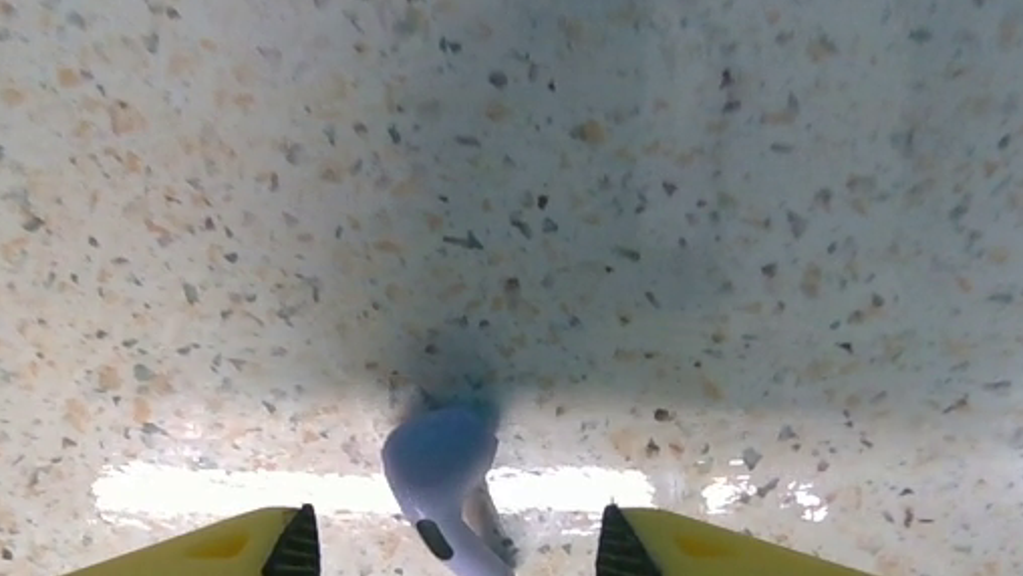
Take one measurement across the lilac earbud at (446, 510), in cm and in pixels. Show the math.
Physical size ≈ 2.5 cm
Edge pixels: (433, 408), (455, 574)
Size in pixels = √((455 - 433)² + (574 - 408)²) = 167 px
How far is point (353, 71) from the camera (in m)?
0.107
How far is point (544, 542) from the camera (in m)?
0.121
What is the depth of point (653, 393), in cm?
11.3
